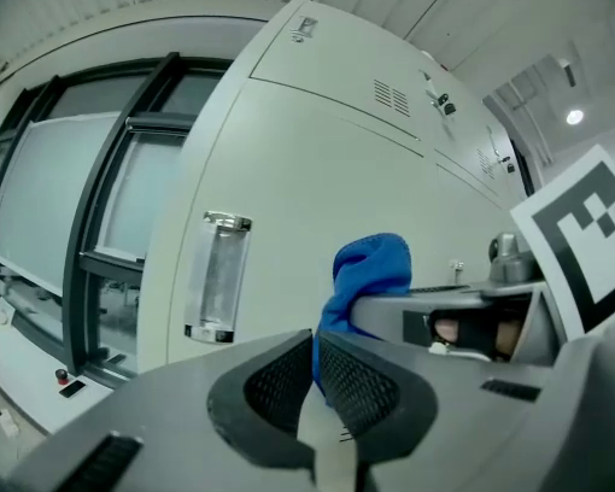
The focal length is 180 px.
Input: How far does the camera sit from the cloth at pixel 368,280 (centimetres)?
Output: About 11.9 cm
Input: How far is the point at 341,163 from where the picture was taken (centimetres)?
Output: About 18.1 cm
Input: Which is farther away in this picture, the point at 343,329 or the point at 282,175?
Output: The point at 282,175
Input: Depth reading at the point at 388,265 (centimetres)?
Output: About 11.9 cm
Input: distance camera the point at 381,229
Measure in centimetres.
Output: About 18.4 cm
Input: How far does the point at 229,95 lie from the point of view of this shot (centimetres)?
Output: About 15.8 cm
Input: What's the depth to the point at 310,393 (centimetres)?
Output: About 14.6 cm
